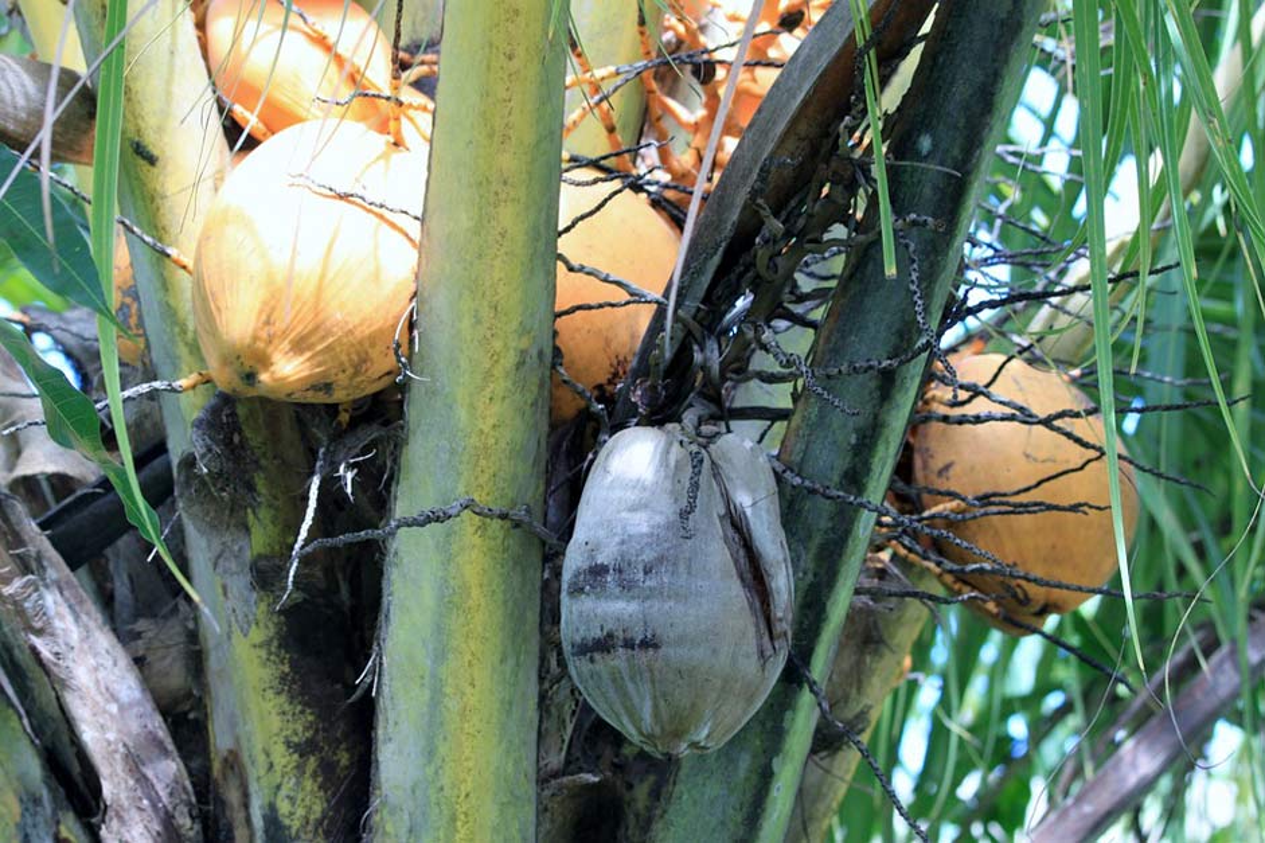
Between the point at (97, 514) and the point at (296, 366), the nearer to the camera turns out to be the point at (296, 366).
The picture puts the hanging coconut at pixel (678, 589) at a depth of 1.52 m.
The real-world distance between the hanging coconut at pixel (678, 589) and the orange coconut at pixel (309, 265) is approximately 0.37 m.
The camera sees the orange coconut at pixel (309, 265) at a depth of 1.62 m.
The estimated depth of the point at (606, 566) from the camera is 1.54 m.
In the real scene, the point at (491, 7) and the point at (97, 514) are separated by 0.68 m, point to point.
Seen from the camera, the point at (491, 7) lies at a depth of 1.57 m.
